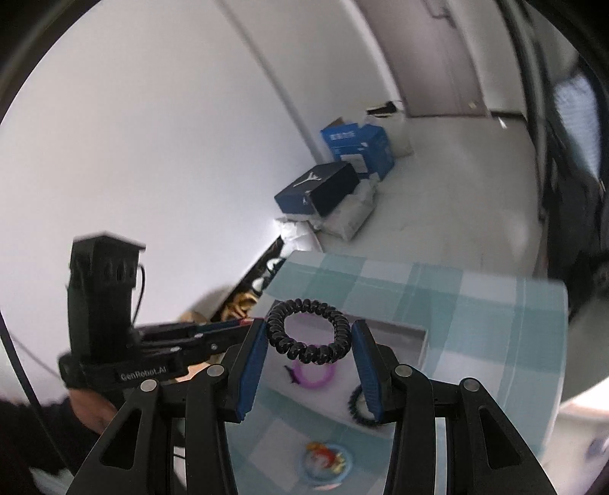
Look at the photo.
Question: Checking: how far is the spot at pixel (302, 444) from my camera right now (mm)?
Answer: 202 millimeters.

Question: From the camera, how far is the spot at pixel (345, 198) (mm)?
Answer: 1064 millimeters.

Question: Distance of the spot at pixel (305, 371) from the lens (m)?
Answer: 0.264 meters.

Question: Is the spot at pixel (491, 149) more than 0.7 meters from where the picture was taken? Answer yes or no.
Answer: Yes.

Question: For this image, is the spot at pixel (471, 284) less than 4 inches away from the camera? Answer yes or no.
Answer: No.

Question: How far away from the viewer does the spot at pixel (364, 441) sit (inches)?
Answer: 7.1 inches.

